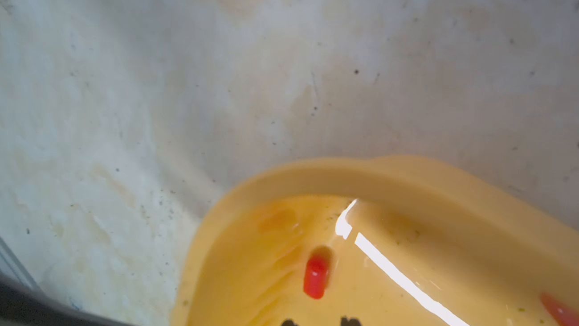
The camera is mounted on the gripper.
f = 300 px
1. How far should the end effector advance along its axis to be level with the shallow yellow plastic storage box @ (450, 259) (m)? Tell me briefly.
0.02 meters from the fingertips.
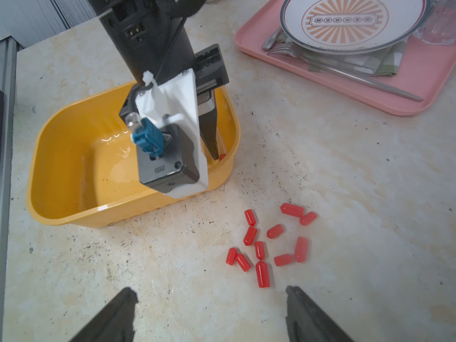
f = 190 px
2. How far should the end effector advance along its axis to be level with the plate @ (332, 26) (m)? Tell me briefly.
0.31 meters from the fingertips.
